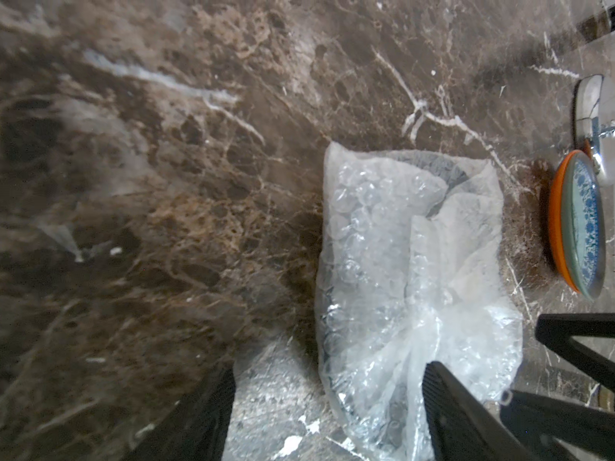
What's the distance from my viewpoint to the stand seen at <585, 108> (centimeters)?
30.4 cm, roughly.

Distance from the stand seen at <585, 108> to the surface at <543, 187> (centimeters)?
About 15.0 cm apart.

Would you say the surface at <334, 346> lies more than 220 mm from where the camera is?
no

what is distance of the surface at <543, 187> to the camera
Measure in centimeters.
26.2 cm, roughly.

